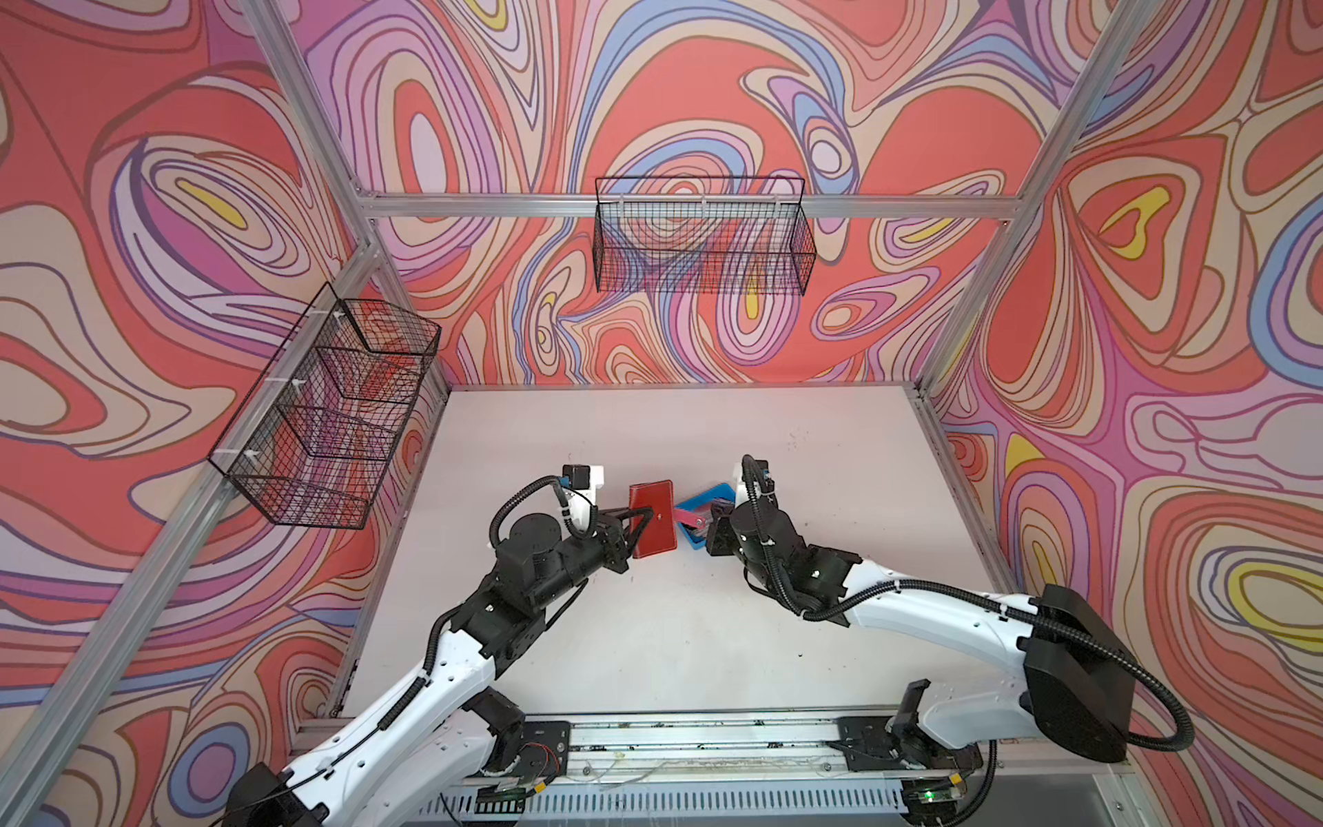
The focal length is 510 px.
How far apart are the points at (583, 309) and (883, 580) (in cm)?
83.2
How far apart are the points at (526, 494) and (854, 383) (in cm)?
101.6
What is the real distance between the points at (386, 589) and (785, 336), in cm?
97.3
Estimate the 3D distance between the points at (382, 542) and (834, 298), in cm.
107.6
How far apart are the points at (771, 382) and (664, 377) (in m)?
0.271
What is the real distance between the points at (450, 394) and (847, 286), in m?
0.954
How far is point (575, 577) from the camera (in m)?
0.628
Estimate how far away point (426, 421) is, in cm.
120.9
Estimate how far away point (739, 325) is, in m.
1.168
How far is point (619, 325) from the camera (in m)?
1.152
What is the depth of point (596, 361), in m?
1.230
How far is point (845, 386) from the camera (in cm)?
129.7
